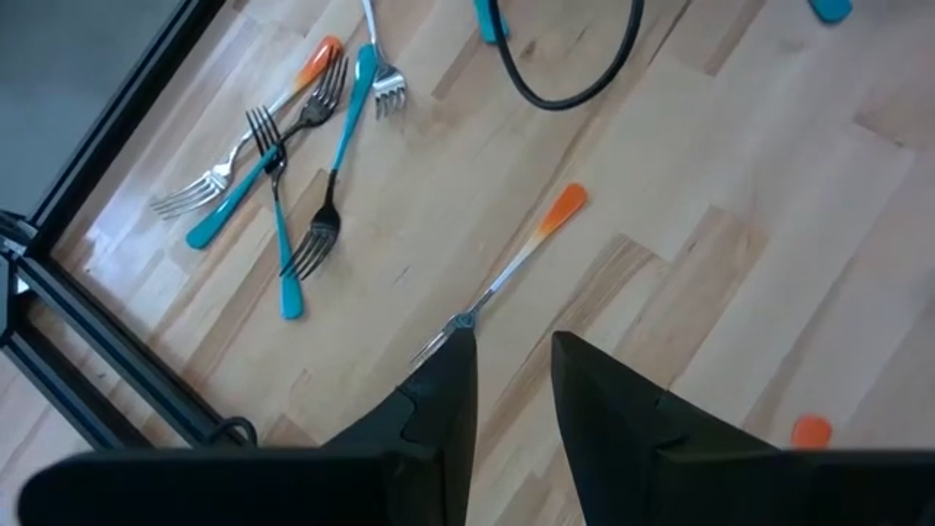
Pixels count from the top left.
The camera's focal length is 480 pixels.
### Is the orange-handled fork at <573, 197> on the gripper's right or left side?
right

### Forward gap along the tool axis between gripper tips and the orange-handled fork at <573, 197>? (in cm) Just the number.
23.6

